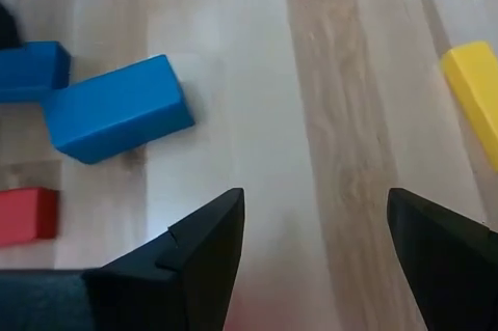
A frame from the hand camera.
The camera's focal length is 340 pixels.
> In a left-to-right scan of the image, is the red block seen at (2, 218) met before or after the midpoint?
before
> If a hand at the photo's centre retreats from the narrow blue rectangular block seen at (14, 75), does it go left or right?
right
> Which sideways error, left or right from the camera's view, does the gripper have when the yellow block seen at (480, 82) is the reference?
left
